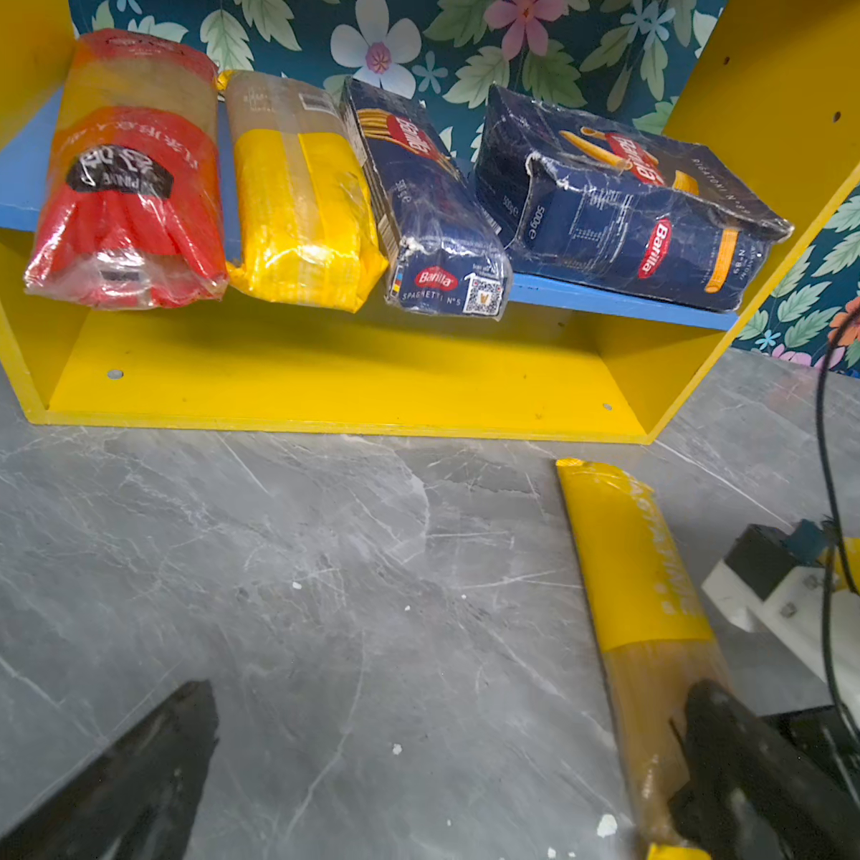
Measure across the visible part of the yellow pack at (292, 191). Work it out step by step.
True span: about 6.3 cm
Opposite edges: (238, 193), (368, 189)
Span in pixels = sqrt((368 - 238)^2 + (193 - 189)^2) = 130 px
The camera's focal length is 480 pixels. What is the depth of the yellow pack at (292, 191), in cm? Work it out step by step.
Depth = focal length * true span / span in pixels = 480 * 6.3 / 130 = 23.3 cm
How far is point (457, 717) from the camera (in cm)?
27.5
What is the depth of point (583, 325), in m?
0.581
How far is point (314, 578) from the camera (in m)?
0.303
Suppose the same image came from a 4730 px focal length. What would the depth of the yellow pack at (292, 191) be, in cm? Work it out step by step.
Depth = focal length * true span / span in pixels = 4730 * 6.3 / 130 = 229.2 cm
